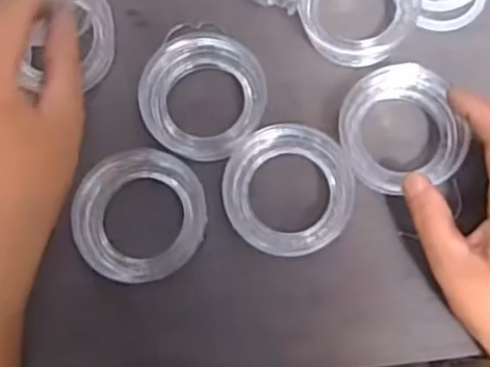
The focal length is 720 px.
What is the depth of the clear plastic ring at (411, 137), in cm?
39.4
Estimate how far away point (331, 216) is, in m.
0.381
